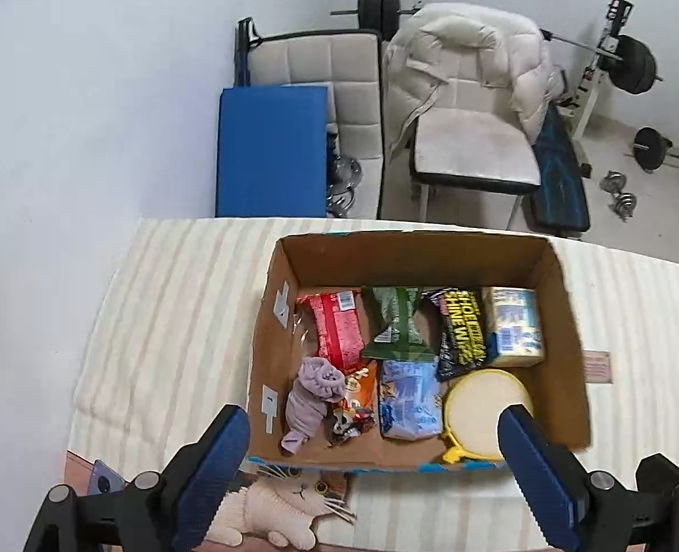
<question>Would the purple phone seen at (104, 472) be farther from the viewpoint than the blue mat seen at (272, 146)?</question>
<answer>no</answer>
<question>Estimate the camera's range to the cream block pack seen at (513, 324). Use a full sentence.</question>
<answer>Measured from the camera, the cream block pack seen at (513, 324) is 352 mm away.</answer>
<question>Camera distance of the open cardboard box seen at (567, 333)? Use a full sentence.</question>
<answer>The open cardboard box seen at (567, 333) sits 299 mm from the camera.</answer>
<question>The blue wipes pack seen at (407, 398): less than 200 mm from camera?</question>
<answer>no</answer>
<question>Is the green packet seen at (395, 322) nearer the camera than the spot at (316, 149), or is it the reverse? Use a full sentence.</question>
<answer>Looking at the green packet seen at (395, 322) and the spot at (316, 149), the camera sits closer to the green packet seen at (395, 322).</answer>
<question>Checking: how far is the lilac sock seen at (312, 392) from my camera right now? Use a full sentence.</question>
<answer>The lilac sock seen at (312, 392) has a depth from the camera of 316 mm.</answer>
